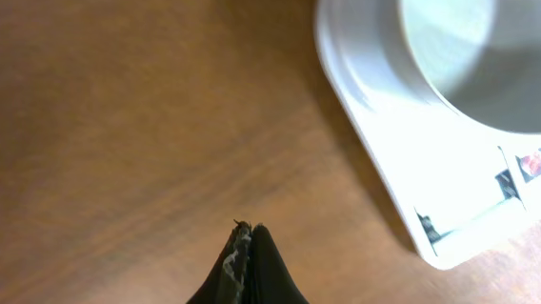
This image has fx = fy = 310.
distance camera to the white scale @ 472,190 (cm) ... 20.0
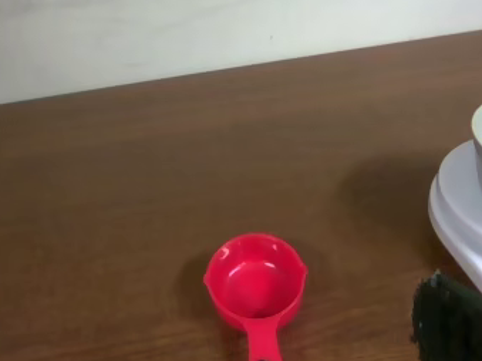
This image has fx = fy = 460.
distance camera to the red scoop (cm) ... 30.3
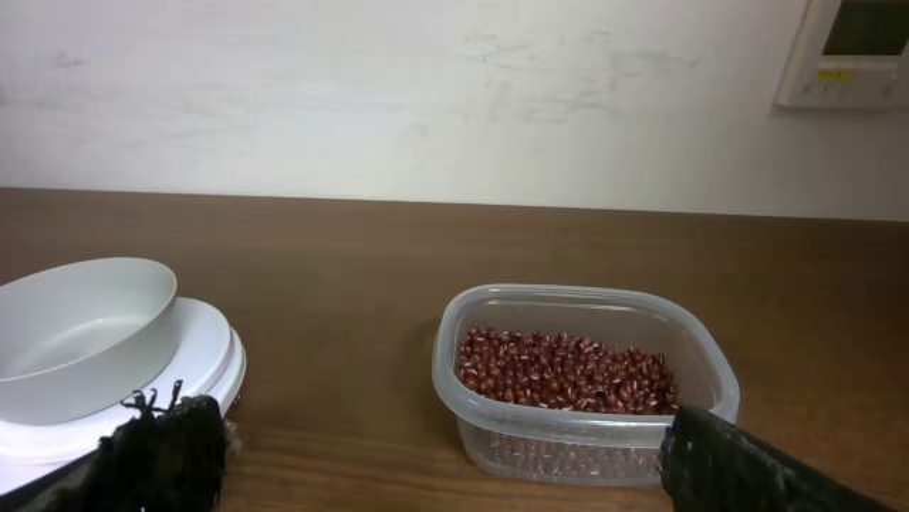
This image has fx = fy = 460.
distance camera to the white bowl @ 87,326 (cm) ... 32.2
